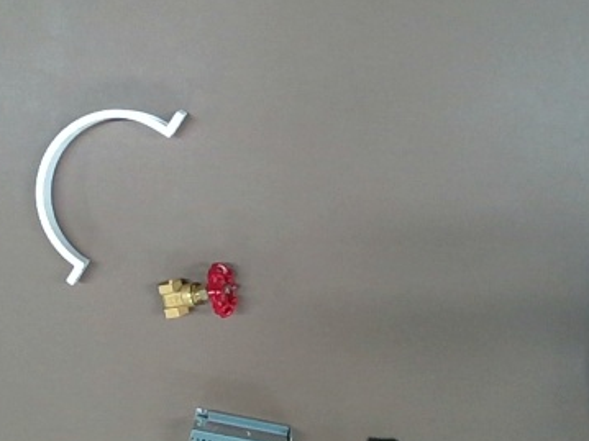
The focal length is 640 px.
Report the depth value at the red-handled valve at (199,294). Give it in centimetres. A rough figure will do. Number only.
Answer:
61
I'm checking: the white curved bracket at (46,182) further than 40 centimeters from the camera? (Y/N)
Answer:
Y
I'm wondering how far pixel (366,30) is from the red-handled valve at (199,294). Give it in centimetres. A rough figure will do. Number only.
Answer:
30
Find the distance between pixel (276,374) and the camera. Give it in centimetres. A rough figure will do. Number only.
Answer:
64
